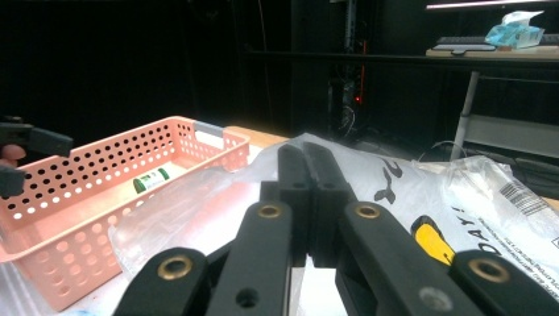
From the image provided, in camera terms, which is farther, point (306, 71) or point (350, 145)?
point (350, 145)

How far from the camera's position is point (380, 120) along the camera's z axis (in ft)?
6.345

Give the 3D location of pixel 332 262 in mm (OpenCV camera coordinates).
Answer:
(16, 31, 85)

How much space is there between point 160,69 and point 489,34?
4.234 ft

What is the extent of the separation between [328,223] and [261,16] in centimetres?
142.8

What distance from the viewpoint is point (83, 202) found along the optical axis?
1.442 feet

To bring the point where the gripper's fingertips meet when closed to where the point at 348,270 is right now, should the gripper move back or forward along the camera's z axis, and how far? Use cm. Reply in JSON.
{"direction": "back", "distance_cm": 3.7}

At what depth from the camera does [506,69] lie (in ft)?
2.674

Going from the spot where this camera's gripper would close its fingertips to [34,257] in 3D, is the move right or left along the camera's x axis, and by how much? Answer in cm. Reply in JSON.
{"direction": "left", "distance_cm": 21.5}

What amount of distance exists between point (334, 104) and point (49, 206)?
163.3cm

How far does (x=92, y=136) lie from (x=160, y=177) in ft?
2.611

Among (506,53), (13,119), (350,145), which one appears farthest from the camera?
(350,145)

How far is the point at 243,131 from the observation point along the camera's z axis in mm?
710

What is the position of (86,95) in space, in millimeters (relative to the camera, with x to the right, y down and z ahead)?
(-663, -215, 979)

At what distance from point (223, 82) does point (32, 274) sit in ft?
4.335

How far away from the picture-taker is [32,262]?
0.788 feet

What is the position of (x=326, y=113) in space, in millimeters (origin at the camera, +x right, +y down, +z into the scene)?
(287, -269, 1748)

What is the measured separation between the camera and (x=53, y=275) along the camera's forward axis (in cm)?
25.7

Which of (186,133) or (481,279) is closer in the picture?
(481,279)

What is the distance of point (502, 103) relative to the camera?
1411 millimetres

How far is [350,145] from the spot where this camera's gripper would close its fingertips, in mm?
1880

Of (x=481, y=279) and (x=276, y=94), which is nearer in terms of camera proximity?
(x=481, y=279)

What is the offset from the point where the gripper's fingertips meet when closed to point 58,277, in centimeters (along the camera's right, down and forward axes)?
(-21.1, 10.3, 14.8)

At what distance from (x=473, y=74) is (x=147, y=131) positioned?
56.31 inches

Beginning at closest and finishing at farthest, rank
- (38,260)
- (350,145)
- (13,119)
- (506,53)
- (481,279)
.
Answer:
1. (481,279)
2. (38,260)
3. (13,119)
4. (506,53)
5. (350,145)

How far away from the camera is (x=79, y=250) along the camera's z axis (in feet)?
0.877

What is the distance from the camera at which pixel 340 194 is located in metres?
0.081
